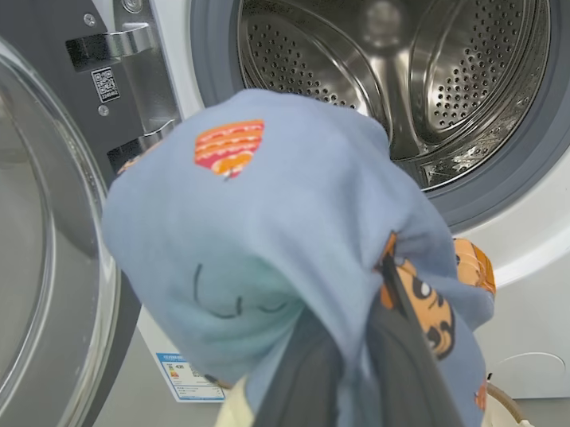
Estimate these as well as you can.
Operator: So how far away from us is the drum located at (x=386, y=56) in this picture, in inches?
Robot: About 22.8 in
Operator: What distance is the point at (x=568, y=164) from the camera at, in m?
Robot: About 0.308 m
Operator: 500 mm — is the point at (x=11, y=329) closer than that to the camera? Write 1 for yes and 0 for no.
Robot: 1
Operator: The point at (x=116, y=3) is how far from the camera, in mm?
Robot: About 290 mm
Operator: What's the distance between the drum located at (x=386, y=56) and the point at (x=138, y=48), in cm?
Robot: About 40.4 cm
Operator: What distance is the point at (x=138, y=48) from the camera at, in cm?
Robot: About 29.3 cm
